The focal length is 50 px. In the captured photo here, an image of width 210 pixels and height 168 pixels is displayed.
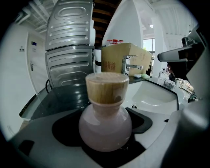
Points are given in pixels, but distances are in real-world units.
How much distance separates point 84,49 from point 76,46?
0.091 metres

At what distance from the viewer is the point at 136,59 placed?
1.261 feet

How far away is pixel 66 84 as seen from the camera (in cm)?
46.0

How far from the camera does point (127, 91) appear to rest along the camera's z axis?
329 millimetres

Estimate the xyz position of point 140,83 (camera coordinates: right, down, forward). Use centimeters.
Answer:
(31.4, -0.4, 38.4)

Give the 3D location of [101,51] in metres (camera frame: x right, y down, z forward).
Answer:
(-0.060, -0.514, 0.687)

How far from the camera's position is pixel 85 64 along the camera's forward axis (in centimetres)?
47.4

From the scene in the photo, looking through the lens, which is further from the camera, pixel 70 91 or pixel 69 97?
pixel 70 91

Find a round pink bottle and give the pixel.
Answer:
[105,126]

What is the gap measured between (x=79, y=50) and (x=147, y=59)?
0.769 metres

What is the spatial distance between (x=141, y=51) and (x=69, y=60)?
0.691 metres

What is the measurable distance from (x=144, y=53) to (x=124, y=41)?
80.0cm

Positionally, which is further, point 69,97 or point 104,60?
point 104,60

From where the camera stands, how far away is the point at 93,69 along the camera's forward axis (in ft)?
1.758

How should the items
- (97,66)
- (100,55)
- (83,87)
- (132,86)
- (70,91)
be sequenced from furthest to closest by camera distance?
(97,66) → (100,55) → (132,86) → (83,87) → (70,91)

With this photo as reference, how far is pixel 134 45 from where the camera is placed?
0.304 metres

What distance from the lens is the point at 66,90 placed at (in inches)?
8.48

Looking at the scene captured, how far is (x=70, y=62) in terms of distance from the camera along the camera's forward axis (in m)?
0.401
